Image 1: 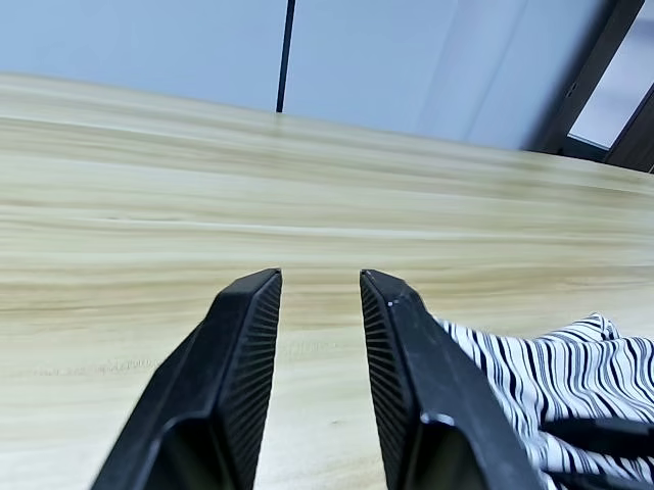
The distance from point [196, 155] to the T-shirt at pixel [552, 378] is 18.3 inches.
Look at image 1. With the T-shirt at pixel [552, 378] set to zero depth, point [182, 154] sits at 7.8 inches.
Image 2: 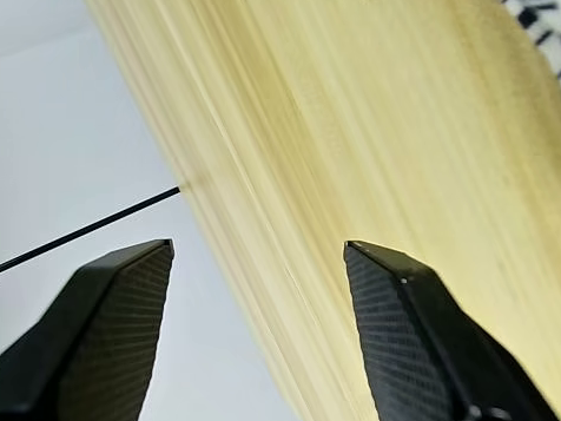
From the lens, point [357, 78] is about 5.7 inches away.
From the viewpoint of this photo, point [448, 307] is 2.5 inches away.
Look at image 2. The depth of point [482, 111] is 4.1 inches.
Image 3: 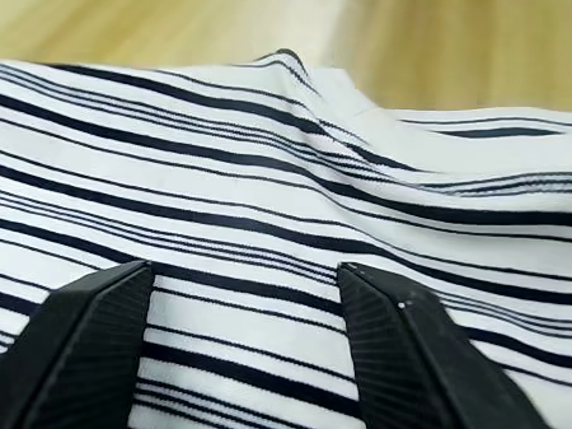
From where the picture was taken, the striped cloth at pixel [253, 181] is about 4.7 inches away.
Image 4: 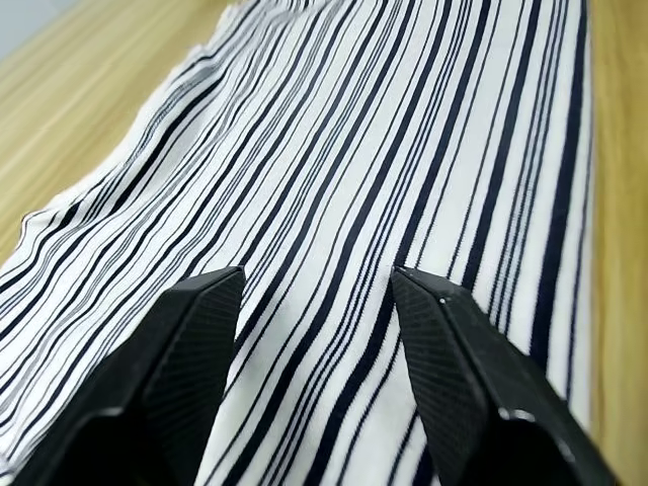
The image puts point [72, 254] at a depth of 6.7 inches.
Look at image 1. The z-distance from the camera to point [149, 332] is 7.9 inches.
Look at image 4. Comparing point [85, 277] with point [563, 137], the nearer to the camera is point [563, 137].
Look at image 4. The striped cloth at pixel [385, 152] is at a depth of 5.6 inches.
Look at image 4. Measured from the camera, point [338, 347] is 4.1 inches away.
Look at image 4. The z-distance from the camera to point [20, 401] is 5.2 inches.
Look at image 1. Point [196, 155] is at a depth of 16.9 inches.
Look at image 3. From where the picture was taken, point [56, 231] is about 4.1 inches away.
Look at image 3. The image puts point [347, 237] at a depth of 4.3 inches.
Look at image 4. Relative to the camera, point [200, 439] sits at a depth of 2.8 inches.
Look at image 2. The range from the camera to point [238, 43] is 8.9 inches.
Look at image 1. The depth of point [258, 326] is 2.7 inches.
